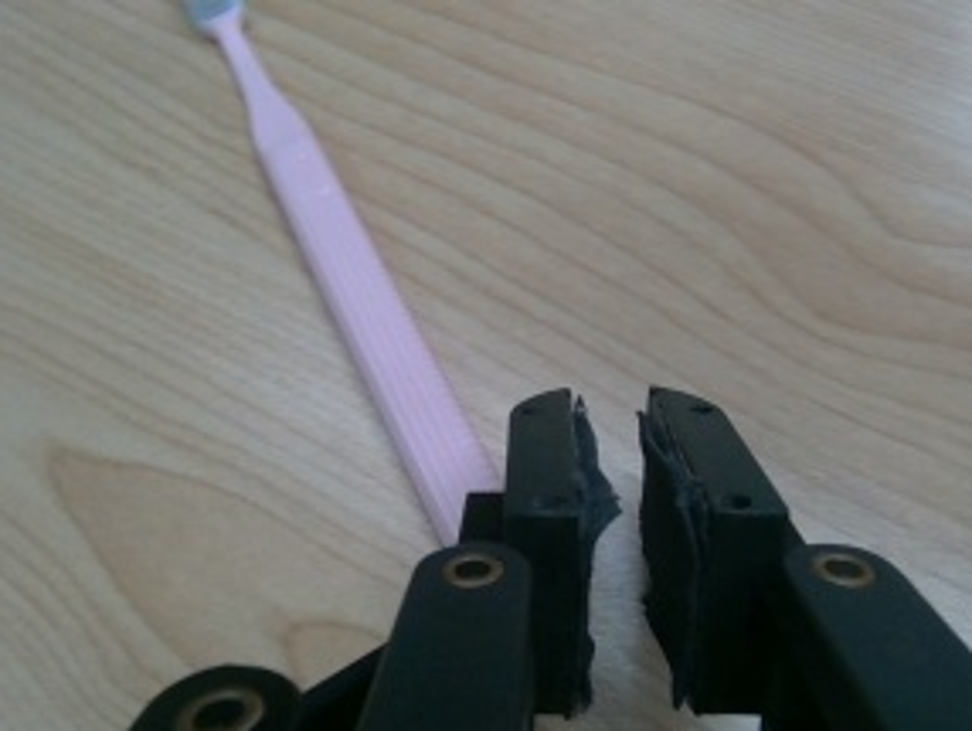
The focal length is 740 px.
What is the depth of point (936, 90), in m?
0.16
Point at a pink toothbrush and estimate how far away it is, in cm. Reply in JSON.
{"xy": [440, 450], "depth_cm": 11.7}
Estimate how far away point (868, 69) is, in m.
0.16
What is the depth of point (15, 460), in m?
0.13
